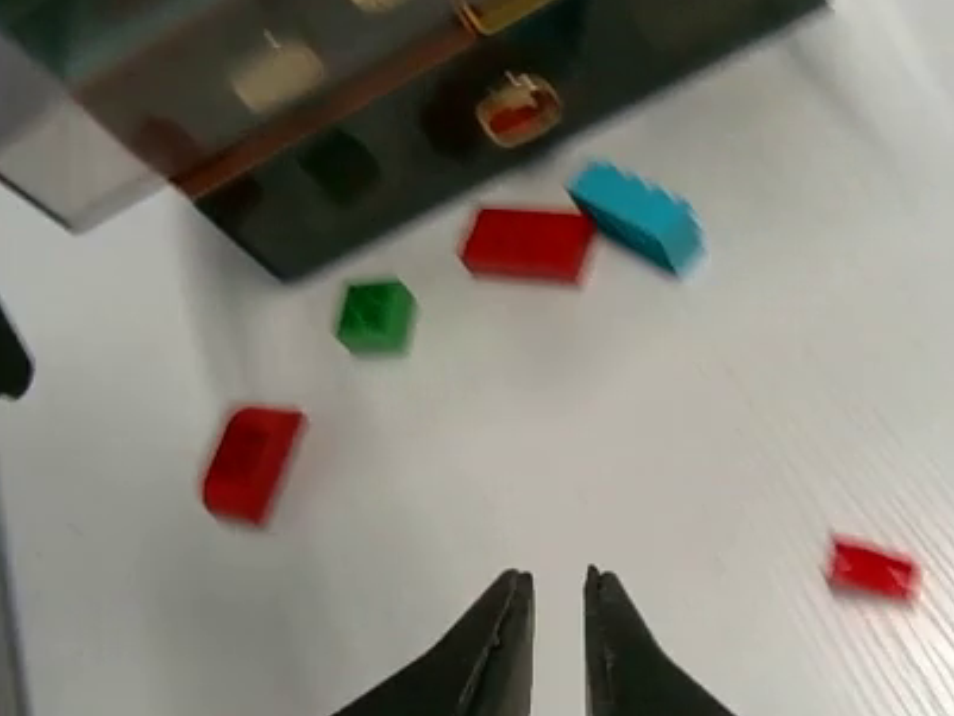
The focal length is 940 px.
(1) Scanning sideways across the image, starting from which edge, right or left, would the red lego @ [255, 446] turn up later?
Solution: right
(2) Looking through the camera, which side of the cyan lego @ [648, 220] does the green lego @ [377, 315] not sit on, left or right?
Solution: right
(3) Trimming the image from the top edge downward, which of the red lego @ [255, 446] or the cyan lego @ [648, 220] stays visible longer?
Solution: the red lego
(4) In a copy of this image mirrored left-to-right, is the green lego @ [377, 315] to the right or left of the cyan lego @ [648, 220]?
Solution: right
